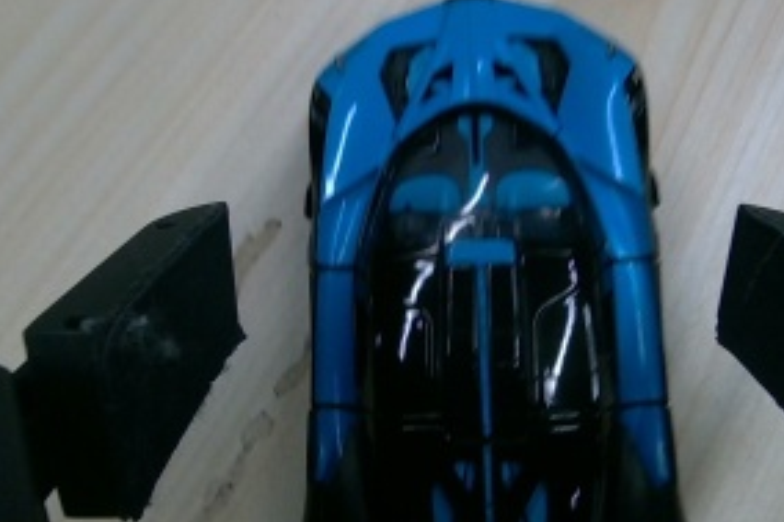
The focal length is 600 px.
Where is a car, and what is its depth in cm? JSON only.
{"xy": [487, 421], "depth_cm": 9.5}
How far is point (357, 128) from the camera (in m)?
0.113
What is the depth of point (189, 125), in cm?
15.4
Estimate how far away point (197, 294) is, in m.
0.083
